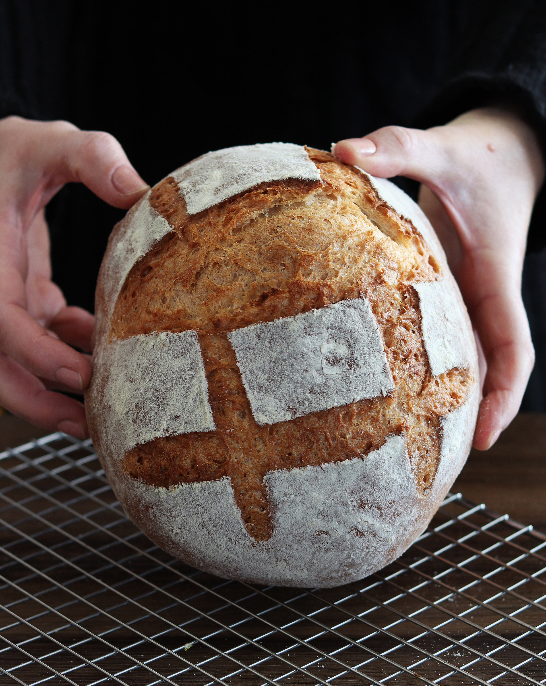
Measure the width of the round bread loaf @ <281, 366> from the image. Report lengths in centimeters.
21.0 cm
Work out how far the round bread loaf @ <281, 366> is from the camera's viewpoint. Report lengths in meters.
0.475 m
